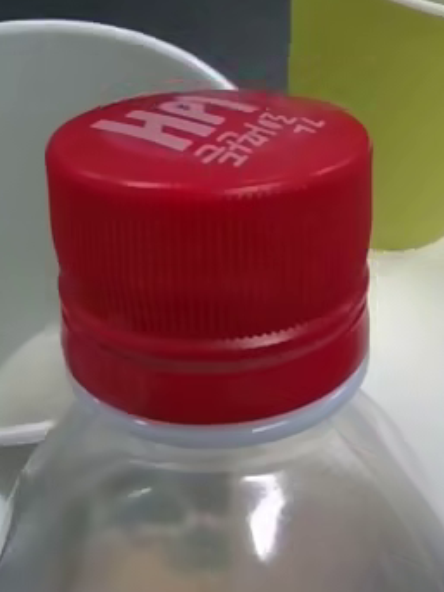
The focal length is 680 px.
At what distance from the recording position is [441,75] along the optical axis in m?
0.381

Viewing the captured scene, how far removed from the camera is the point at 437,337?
0.507 metres

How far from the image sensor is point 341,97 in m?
0.432

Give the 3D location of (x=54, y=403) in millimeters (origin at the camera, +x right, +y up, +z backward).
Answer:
(-112, -72, -452)

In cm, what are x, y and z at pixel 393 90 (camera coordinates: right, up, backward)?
(10.0, 12.0, -40.2)

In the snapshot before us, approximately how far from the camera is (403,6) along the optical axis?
34.8cm

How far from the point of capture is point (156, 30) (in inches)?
72.12

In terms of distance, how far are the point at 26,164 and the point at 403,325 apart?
0.967ft

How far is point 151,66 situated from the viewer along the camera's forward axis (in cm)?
32.8

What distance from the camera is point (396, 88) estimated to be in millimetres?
399

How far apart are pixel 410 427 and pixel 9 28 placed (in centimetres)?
34.7

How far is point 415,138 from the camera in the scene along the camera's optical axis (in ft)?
1.420

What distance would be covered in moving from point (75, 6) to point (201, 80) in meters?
1.747

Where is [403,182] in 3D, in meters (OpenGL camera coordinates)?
(0.126, 0.079, -0.472)

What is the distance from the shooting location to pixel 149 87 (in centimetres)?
33.6
